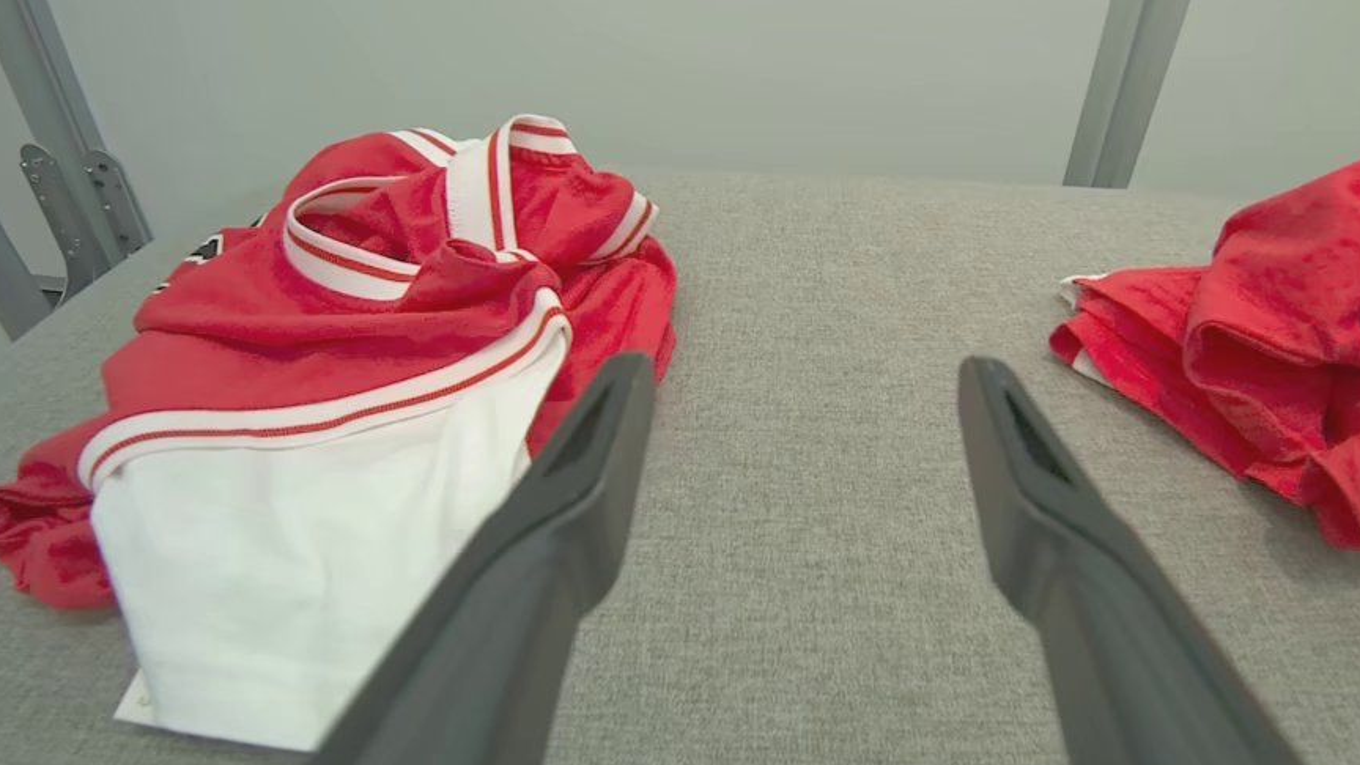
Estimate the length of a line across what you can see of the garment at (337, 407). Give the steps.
True size ≈ 21.9 cm
Edge pixels: (129, 629), (577, 154)
Apparent size = √((577 - 129)² + (629 - 154)²) = 653 px
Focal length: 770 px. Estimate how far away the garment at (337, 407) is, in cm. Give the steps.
Depth = focal length · true size / apparent size = 770 · 21.9 / 653 = 25.8 cm
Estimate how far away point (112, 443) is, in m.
0.195
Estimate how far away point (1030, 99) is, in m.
0.733
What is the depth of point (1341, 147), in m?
0.758
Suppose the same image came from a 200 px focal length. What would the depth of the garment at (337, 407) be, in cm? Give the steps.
Depth = focal length · true size / apparent size = 200 · 21.9 / 653 = 6.7 cm
